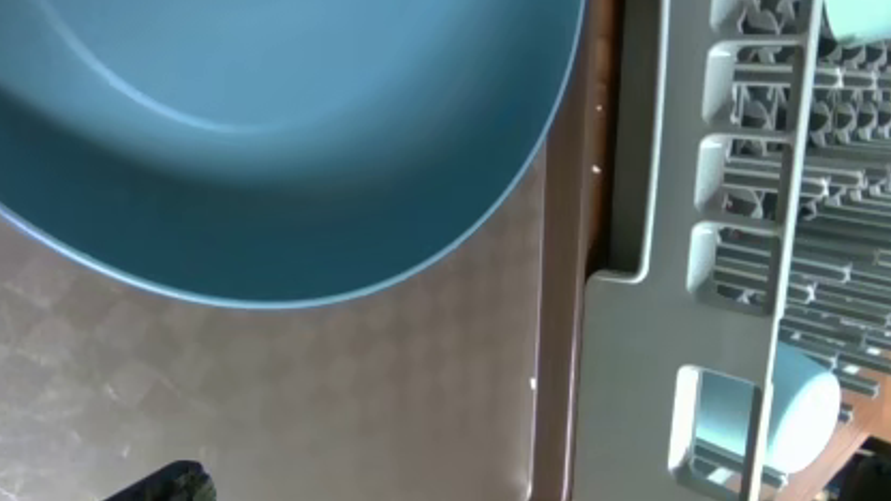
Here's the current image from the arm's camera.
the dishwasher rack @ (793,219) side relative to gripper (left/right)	right
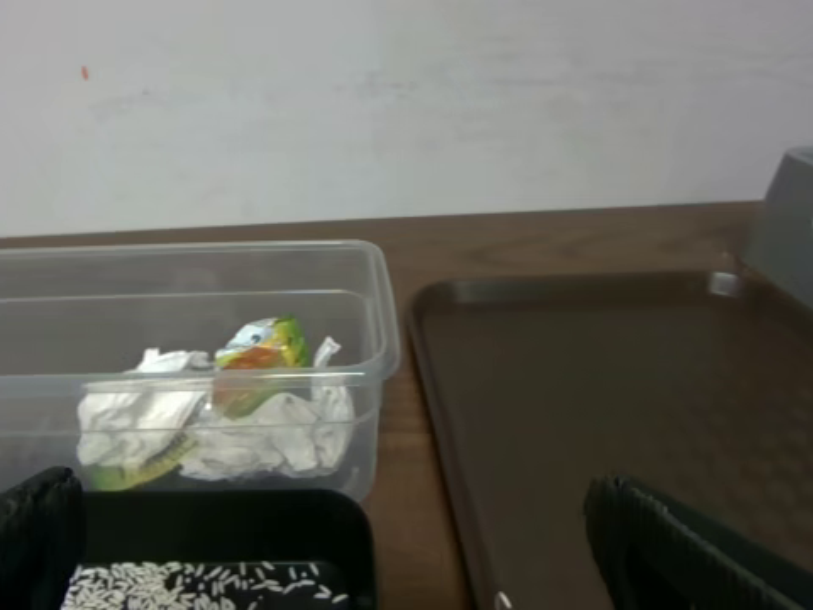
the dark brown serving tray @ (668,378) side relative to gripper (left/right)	right
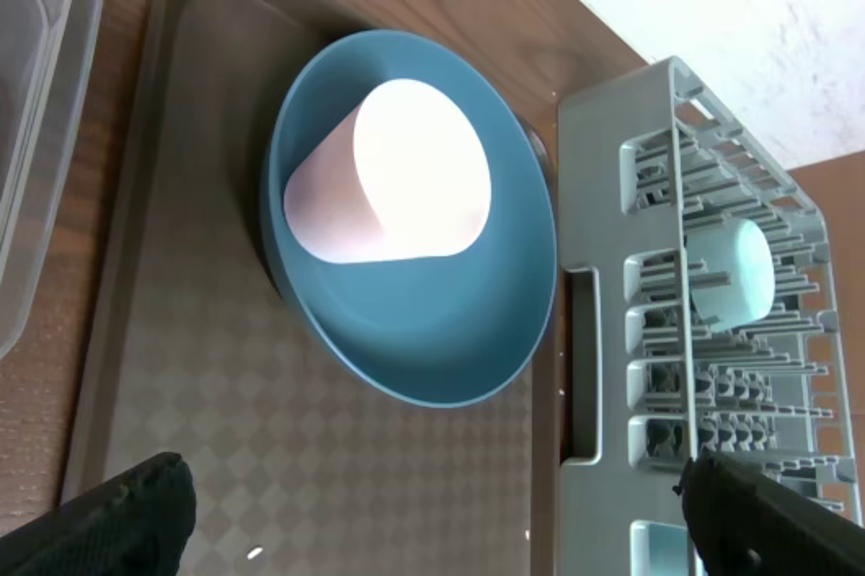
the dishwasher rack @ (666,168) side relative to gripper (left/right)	right
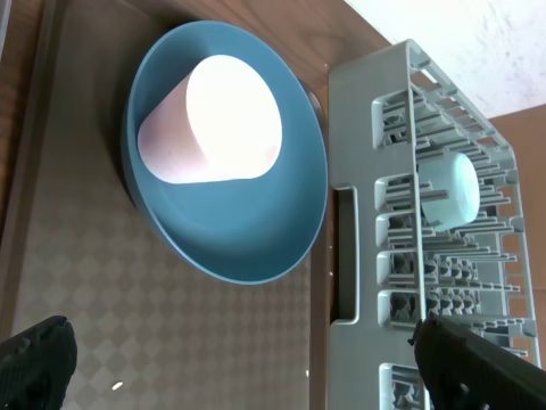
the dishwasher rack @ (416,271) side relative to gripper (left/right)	right
